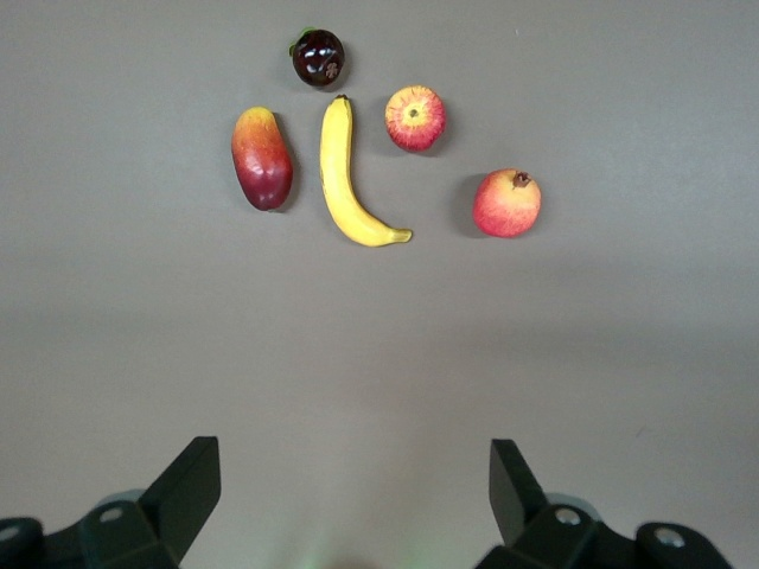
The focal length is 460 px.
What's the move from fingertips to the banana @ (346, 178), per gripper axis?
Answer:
35 mm to the left, 162 mm up and 409 mm forward in the hand's frame.
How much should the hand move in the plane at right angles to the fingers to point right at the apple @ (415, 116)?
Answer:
You'd go 45 mm to the right and 222 mm up.
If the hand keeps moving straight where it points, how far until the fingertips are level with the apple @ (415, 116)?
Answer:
364 mm more.
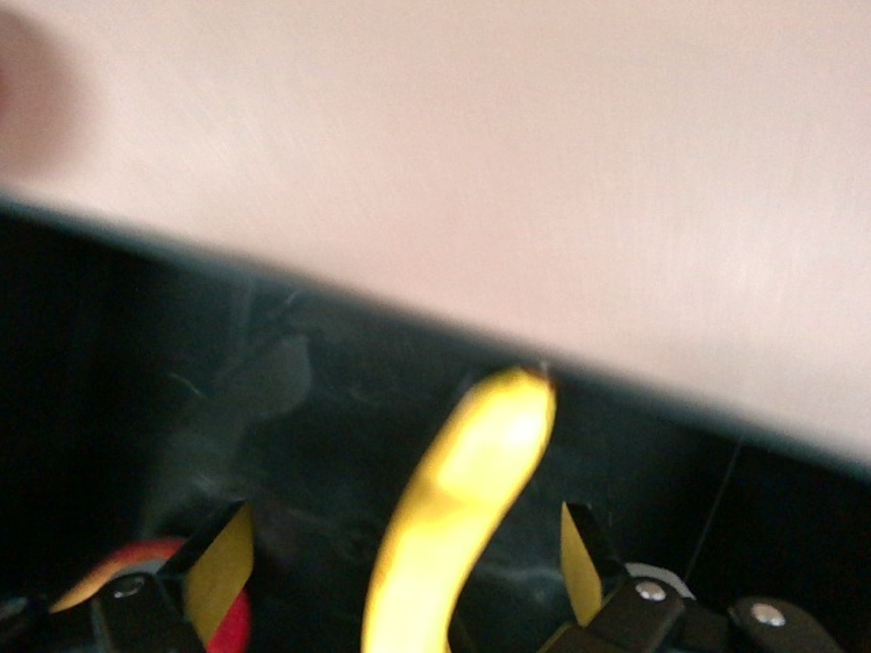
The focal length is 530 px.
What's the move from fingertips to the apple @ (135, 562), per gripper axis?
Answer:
112 mm to the left, 34 mm down and 43 mm forward in the hand's frame.
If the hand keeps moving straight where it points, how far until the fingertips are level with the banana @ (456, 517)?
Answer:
36 mm more.
